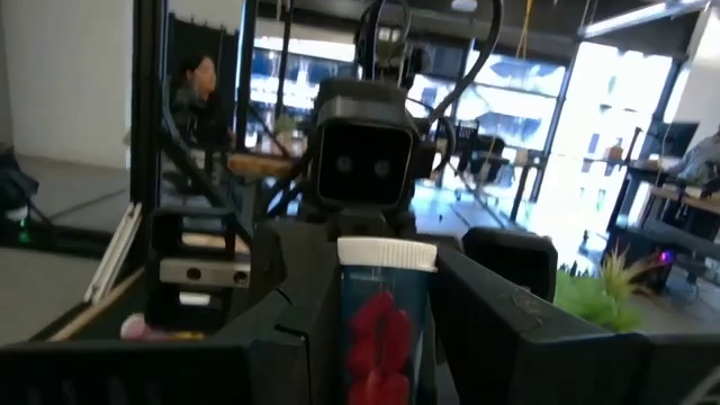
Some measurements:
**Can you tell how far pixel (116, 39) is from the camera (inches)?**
About 134 in.

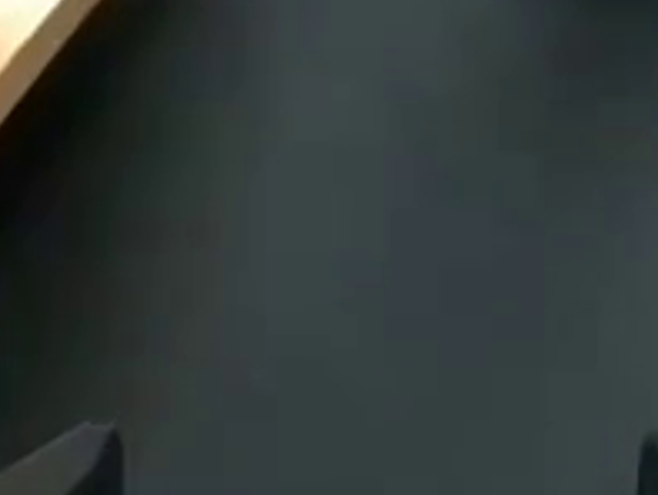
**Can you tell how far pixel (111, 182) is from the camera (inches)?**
About 12 in.

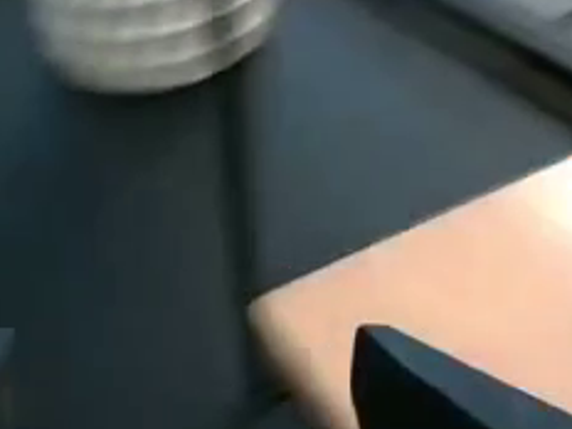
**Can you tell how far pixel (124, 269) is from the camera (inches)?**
About 13 in.

